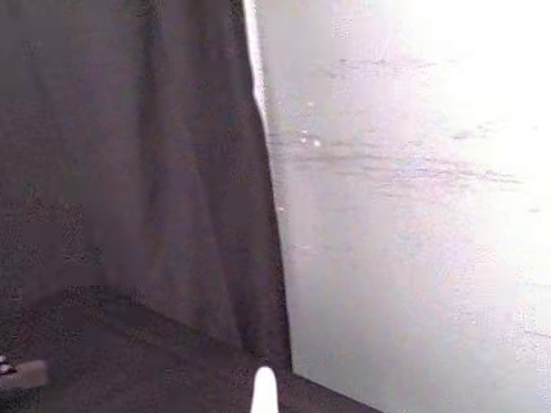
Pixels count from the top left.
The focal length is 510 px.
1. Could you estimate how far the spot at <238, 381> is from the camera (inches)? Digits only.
20.1
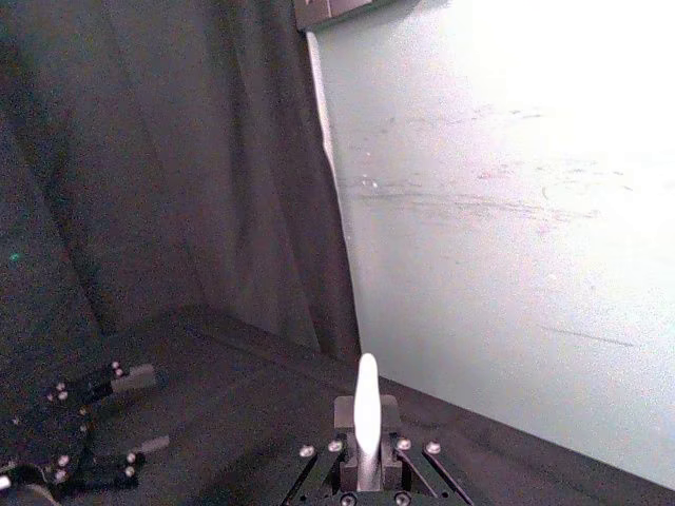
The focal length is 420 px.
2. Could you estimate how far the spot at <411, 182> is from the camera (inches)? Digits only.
29.6
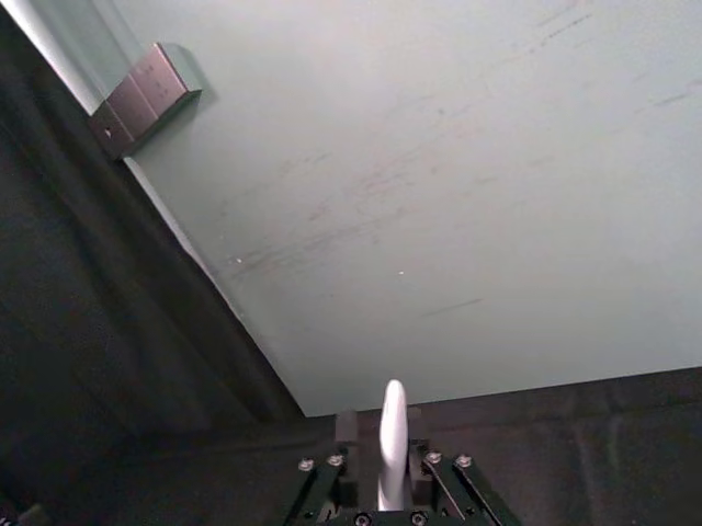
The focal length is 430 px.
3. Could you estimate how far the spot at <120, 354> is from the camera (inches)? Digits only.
34.1
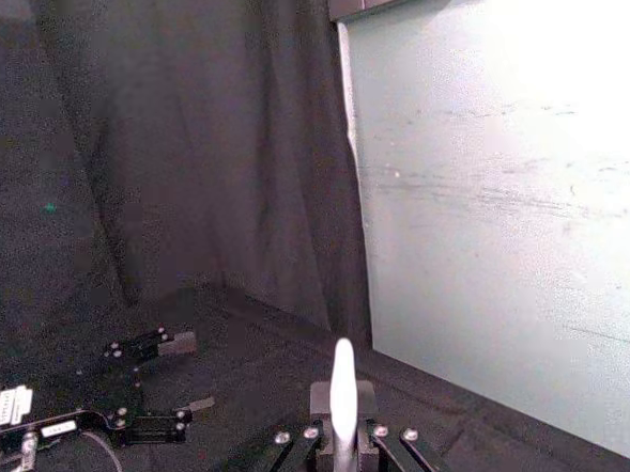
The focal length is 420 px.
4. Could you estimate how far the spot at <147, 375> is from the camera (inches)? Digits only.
22.3
